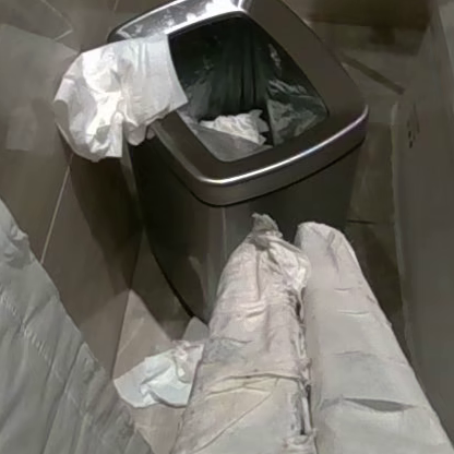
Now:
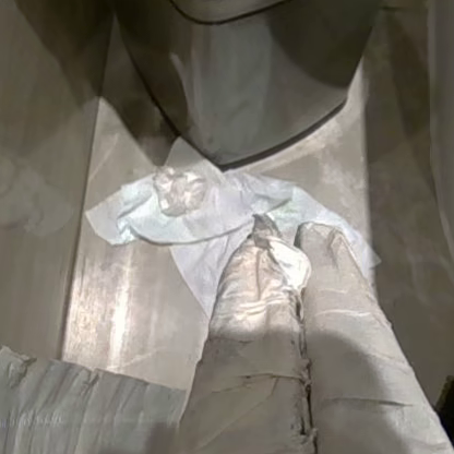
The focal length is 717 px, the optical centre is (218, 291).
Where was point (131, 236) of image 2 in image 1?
[152, 399]
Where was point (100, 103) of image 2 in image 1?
[130, 294]
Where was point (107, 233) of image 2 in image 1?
[131, 397]
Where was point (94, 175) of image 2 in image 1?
[122, 350]
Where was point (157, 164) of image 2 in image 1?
[175, 339]
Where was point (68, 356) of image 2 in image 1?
out of view
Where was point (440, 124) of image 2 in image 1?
[410, 308]
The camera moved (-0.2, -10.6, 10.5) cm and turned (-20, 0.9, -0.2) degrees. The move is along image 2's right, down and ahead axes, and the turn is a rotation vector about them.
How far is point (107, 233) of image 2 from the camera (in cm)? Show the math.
Match in image 1: (131, 397)
Lens distortion: small
Without the rotation = (131, 397) rotated by (20, -0.9, 0.2) degrees = (119, 144)
Parallax in y = 144 - 233 = -89 px
Pixels from centre = 144 - 291 = -147 px
Depth = (focal length * move down - pixels from centre * move ahead) / parallax = (717 * (-10.6) - (-147) * 10.5) / (-89) = (-7600.2 - (-1543.5)) / (-89) = -6056.7 / (-89) = 68.1 cm
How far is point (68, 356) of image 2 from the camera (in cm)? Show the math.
Match in image 1: out of view, so can't triangulate
Estimated depth ~ 64.9 cm
